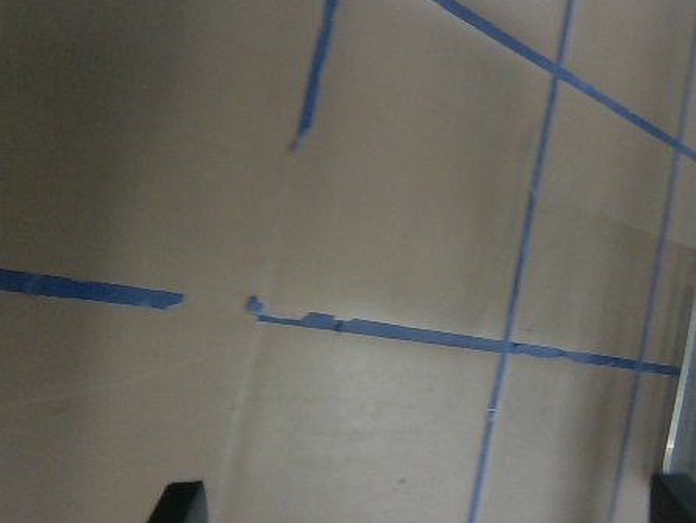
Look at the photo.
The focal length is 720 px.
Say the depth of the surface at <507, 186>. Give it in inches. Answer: 22.9 in or so.
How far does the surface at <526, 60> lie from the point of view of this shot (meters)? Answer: About 0.574 m from the camera.
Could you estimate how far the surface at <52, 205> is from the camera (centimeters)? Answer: The surface at <52, 205> sits about 35.5 cm away.
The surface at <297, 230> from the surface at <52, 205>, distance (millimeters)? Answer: About 149 mm, straight-line.
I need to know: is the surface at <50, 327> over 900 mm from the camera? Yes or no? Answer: No
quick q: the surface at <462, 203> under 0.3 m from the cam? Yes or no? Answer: No
